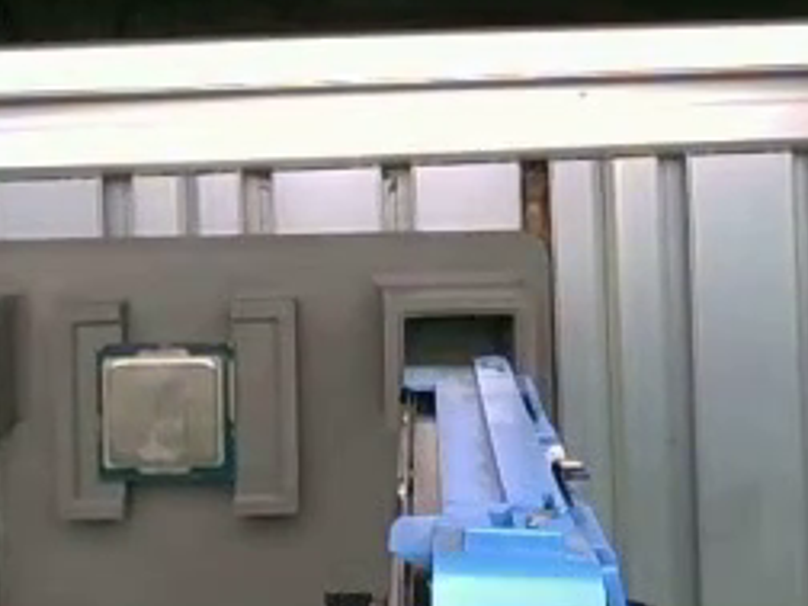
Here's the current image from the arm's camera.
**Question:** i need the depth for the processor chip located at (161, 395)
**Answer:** Looks like 342 mm.

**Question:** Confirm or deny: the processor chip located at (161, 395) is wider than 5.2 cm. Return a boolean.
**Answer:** false

